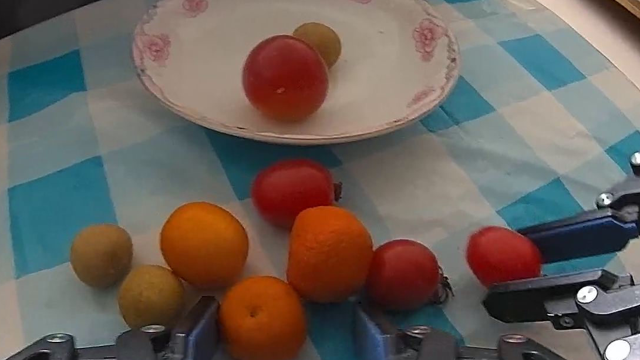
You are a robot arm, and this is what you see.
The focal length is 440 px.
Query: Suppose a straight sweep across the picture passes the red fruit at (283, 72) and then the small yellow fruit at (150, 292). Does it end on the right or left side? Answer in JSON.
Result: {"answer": "left"}
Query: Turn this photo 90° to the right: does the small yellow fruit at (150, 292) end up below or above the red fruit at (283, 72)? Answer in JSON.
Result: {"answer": "above"}
